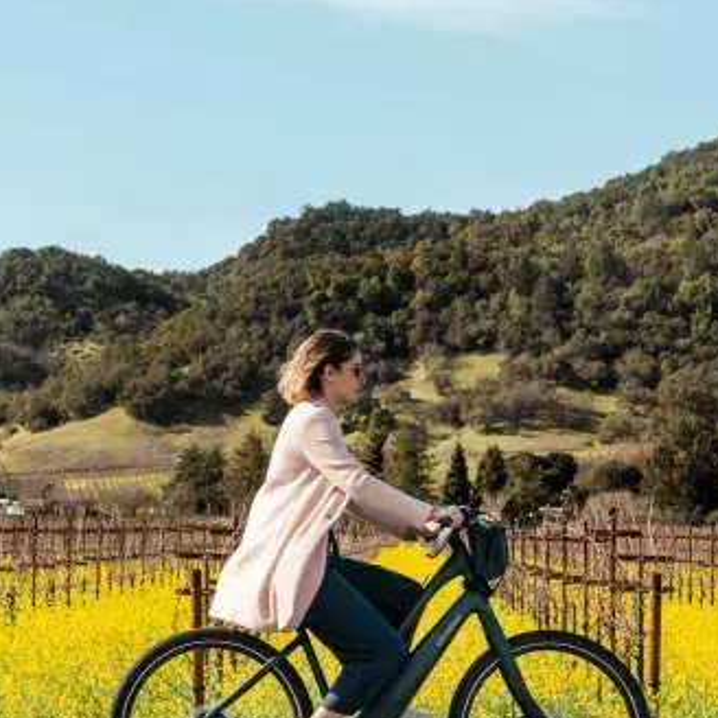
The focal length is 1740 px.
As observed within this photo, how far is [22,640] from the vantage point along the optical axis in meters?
21.6

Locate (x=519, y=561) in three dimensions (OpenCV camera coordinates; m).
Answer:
(3.58, 4.52, 38.65)

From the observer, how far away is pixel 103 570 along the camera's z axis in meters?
54.8

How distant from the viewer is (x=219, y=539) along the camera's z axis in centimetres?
5045

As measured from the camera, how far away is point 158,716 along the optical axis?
27.7ft

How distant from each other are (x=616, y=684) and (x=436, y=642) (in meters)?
1.04

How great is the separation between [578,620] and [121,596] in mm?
8951

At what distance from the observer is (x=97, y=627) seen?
23.1 metres

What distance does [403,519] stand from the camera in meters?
7.42

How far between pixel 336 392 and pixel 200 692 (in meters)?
1.98

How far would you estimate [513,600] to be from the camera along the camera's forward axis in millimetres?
41173

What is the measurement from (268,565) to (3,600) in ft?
94.3

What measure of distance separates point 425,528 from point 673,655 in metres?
12.9

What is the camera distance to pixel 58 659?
18316mm

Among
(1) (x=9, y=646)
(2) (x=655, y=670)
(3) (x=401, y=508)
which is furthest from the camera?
(1) (x=9, y=646)

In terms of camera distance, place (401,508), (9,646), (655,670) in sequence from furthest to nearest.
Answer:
1. (9,646)
2. (655,670)
3. (401,508)

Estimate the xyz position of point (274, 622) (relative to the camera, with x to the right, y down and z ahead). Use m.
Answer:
(-0.36, 1.14, 7.53)

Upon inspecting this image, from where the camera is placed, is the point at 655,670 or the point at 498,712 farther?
the point at 655,670

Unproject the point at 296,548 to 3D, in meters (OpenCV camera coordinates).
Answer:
(-0.27, 0.83, 7.58)

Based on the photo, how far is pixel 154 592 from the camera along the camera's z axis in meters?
35.2

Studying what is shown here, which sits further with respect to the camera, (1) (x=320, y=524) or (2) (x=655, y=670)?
(2) (x=655, y=670)

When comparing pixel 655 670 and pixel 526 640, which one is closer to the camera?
pixel 526 640

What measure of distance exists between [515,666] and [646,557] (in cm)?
1679
